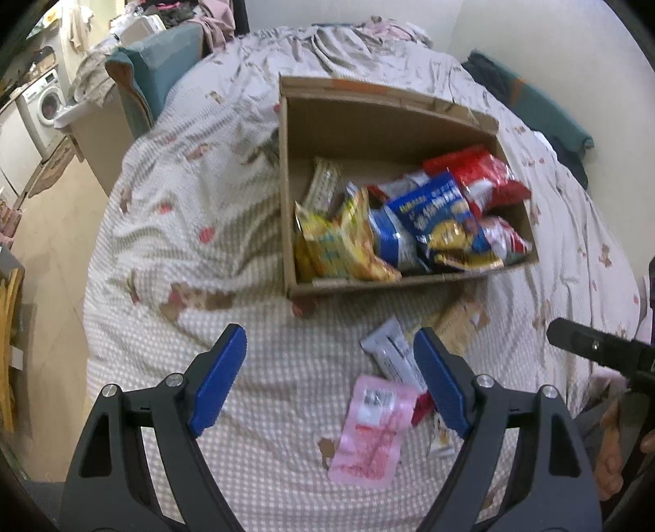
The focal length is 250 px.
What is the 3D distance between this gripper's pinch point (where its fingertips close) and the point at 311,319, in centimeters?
9.6

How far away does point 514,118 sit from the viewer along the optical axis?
0.61 meters

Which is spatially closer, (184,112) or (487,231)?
(487,231)

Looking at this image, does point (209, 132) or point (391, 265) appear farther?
point (209, 132)

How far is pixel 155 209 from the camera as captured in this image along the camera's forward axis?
0.28m

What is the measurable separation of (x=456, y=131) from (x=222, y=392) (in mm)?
338

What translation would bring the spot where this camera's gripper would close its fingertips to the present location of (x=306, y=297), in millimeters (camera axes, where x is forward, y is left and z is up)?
(104, 21, 2)

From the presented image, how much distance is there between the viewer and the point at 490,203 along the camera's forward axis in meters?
0.24

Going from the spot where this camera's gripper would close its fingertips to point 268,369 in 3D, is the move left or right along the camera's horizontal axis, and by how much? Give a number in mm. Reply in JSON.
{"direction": "left", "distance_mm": 51}

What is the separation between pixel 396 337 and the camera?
0.22m

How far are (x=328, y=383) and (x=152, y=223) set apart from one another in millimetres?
275

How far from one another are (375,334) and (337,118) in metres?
0.22

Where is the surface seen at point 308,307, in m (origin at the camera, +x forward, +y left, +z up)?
(0.229, 0.019, -0.041)

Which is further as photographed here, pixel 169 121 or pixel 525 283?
pixel 169 121

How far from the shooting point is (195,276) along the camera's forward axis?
0.23 m

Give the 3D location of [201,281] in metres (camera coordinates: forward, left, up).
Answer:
(0.223, 0.124, -0.018)

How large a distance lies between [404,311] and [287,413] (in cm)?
15.2

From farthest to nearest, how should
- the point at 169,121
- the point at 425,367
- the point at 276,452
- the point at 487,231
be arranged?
the point at 169,121
the point at 487,231
the point at 276,452
the point at 425,367

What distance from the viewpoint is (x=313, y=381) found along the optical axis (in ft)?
0.66

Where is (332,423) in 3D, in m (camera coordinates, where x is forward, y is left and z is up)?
(0.187, -0.003, -0.140)

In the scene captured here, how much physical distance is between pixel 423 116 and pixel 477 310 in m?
0.22

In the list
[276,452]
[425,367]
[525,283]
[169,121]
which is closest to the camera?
[425,367]

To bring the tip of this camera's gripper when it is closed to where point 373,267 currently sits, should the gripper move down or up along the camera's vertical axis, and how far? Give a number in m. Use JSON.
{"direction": "up", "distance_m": 0.031}

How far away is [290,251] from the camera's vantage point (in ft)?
0.55

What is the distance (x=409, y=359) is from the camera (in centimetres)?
21.3

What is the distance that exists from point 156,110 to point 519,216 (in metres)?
0.60

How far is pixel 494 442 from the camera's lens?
0.04m
